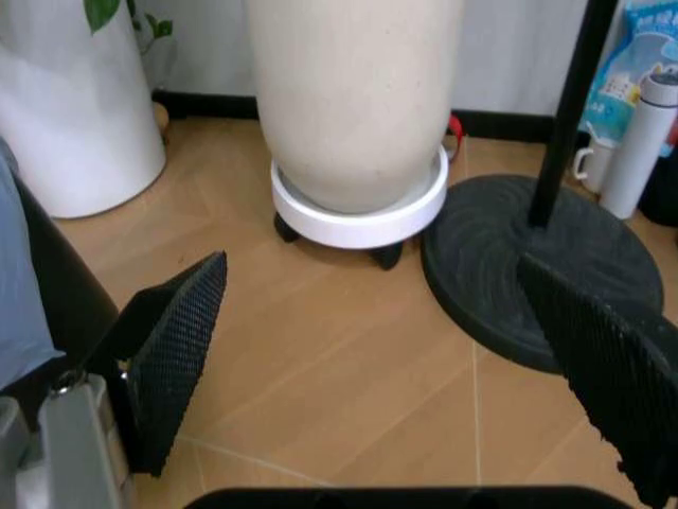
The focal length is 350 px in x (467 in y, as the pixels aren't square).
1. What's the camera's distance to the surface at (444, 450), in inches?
19.2 in
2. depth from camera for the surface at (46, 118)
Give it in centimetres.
75.1 cm
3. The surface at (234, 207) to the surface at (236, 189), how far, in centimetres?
6.7 cm
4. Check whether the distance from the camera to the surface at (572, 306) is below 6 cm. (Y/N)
N
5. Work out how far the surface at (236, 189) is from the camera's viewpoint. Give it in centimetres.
92.9 cm
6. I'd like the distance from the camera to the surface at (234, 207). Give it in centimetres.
87.8 cm
